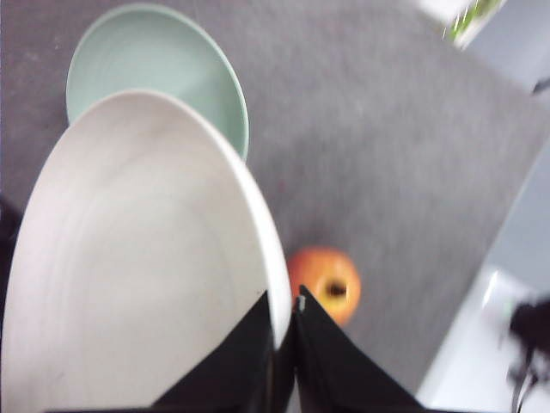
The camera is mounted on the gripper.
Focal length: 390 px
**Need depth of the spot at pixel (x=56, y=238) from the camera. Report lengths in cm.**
21.6 centimeters

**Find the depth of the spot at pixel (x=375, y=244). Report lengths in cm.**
46.7 centimeters

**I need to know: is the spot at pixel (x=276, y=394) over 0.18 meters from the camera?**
no

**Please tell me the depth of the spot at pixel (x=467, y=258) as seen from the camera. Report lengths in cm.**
48.3 centimeters

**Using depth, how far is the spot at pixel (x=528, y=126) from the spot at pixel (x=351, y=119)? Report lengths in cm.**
30.2 centimeters

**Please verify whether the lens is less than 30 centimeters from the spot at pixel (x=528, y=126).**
no

